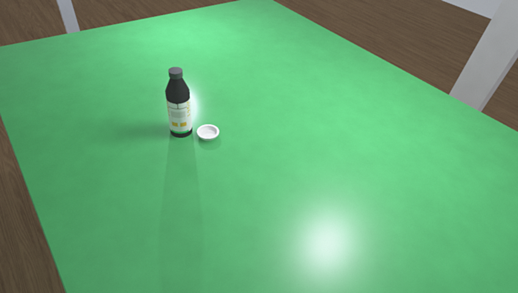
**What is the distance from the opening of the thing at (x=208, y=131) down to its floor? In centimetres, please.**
1.0cm.

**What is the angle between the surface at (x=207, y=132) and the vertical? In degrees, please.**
88 degrees.

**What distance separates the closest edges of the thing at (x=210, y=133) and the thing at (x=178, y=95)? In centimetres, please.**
1.5cm.

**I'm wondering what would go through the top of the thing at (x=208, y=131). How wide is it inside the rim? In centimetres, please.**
4.4cm.

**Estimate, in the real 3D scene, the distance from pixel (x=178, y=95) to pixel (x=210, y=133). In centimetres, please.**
13.8cm.

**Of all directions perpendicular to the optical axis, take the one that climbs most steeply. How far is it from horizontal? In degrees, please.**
47 degrees.

